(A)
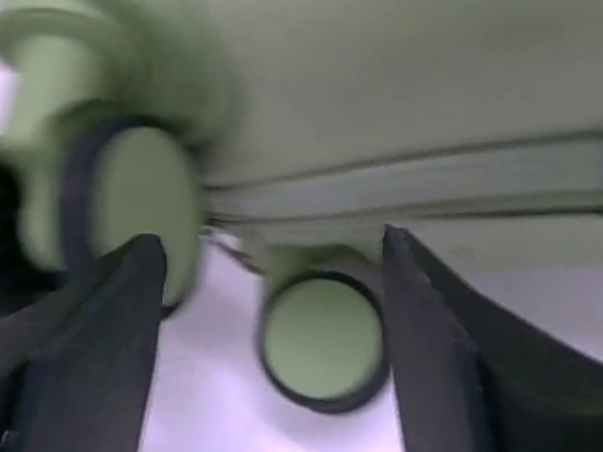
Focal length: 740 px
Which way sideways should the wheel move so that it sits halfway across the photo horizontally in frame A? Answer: Right
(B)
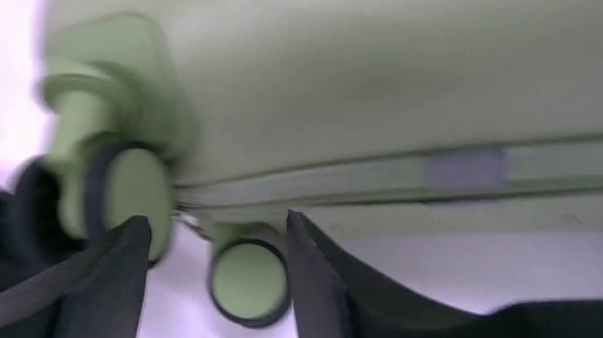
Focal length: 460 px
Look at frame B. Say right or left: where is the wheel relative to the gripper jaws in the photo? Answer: Left
